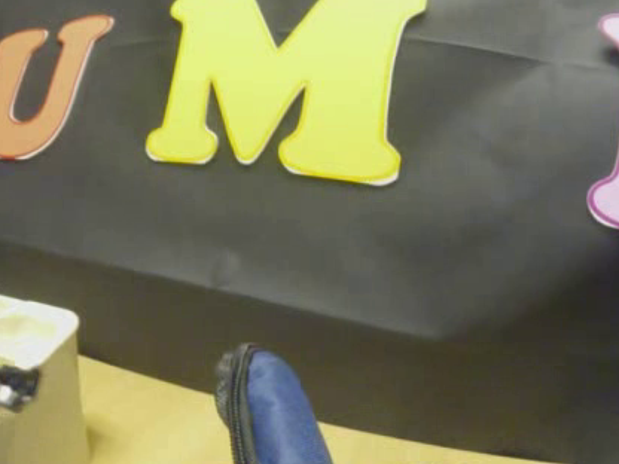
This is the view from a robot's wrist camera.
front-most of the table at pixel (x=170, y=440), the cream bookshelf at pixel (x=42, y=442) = cream bookshelf
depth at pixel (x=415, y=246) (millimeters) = 544
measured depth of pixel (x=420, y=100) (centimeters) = 53.9
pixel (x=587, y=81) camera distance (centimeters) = 45.9
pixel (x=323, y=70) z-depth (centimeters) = 58.1
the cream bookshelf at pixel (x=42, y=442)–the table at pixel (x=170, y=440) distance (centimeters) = 19.3
